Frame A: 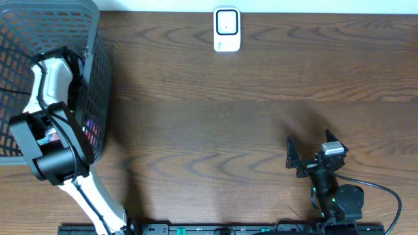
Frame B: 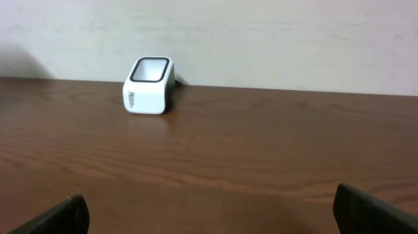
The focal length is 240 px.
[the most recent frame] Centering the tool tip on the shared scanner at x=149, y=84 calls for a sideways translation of 11.1 cm left.
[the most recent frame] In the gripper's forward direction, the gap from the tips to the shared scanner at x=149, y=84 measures 39.1 cm.
